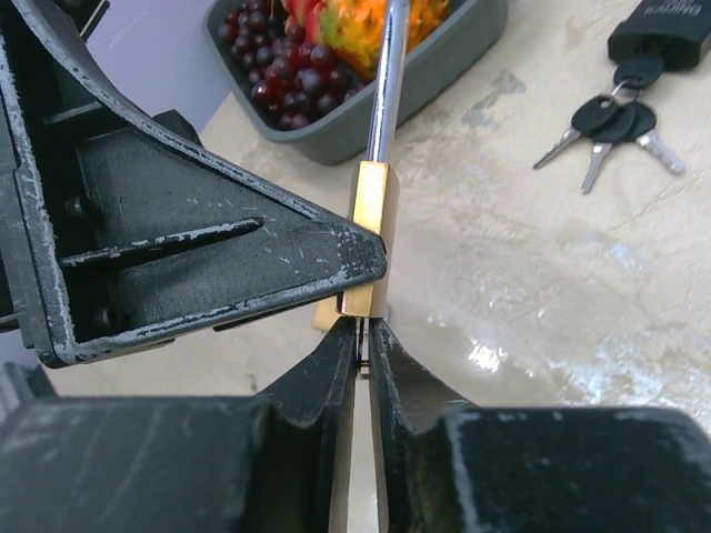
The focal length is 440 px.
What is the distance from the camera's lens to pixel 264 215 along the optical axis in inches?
4.67

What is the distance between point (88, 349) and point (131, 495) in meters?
0.087

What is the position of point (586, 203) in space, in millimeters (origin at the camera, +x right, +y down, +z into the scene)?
(142, -44, 277)

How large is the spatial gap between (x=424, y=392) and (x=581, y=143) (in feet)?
0.906

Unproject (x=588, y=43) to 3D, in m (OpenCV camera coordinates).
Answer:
(0.170, -0.174, 0.327)

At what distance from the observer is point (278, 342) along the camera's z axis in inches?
13.63

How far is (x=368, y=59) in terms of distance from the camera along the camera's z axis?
1.134 ft

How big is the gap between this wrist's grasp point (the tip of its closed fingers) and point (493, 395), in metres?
0.142

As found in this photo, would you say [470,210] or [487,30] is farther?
[487,30]

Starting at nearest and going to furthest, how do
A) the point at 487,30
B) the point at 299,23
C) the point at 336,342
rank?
the point at 336,342 < the point at 487,30 < the point at 299,23

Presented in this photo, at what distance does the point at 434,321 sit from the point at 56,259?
22.7 centimetres

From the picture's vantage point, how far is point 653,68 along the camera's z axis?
0.892ft

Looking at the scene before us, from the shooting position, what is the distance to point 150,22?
1.625 feet

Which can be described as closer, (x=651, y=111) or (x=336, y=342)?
(x=336, y=342)

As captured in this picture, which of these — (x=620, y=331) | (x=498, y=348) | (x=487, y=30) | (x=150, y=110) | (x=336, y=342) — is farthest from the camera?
(x=150, y=110)

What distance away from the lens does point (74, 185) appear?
0.115 m

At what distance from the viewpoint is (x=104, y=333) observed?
11.0cm

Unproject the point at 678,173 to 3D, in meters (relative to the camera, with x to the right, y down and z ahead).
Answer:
(0.188, -0.060, 0.258)

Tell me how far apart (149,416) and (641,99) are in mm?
349

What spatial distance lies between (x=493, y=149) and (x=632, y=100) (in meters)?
0.092

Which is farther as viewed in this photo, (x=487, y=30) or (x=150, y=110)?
(x=150, y=110)

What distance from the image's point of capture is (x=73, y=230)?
0.110 meters

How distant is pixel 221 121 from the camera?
52.8 centimetres

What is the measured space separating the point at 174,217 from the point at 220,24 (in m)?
0.513

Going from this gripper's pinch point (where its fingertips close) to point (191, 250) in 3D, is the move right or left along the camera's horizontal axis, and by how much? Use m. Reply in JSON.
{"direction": "left", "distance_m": 0.045}

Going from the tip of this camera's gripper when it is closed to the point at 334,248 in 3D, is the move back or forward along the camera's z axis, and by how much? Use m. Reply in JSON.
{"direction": "back", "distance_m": 0.031}

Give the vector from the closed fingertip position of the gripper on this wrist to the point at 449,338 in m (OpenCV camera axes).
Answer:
(0.056, 0.024, 0.133)
